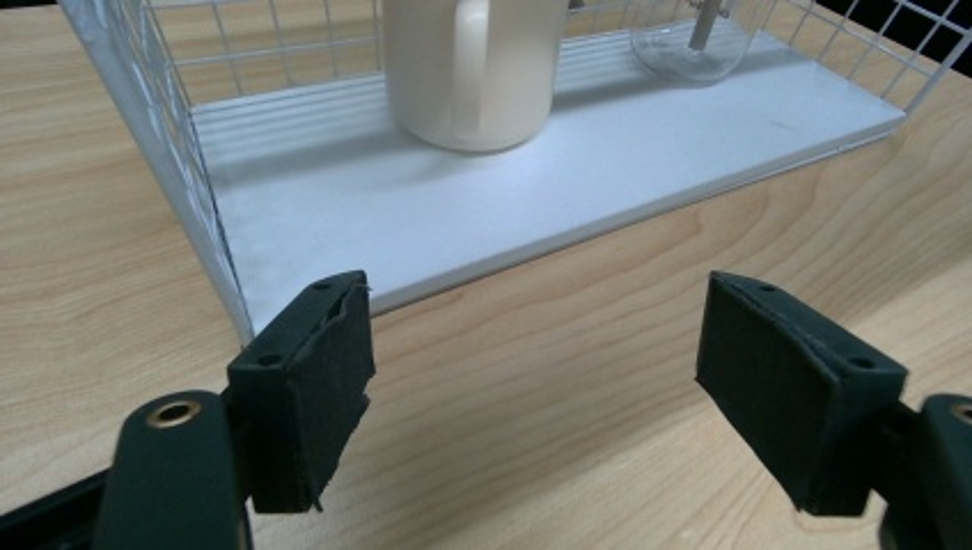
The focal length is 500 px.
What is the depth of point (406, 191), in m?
0.23
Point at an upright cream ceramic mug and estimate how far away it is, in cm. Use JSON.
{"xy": [473, 69], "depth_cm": 17.9}
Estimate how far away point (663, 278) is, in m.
0.23
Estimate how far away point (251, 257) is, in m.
0.19
